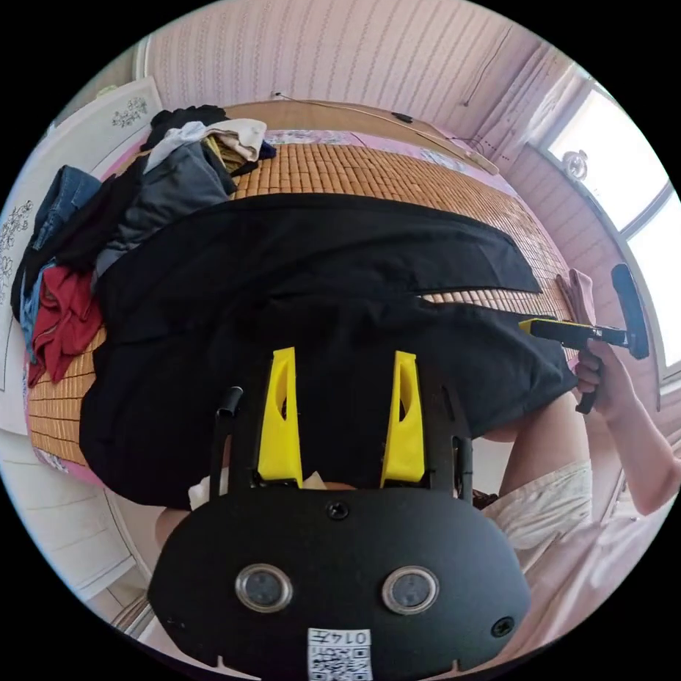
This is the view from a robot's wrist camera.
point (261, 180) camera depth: 40.6 cm
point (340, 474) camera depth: 23.7 cm
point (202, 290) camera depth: 26.4 cm
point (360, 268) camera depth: 34.0 cm
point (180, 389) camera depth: 21.7 cm
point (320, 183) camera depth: 43.3 cm
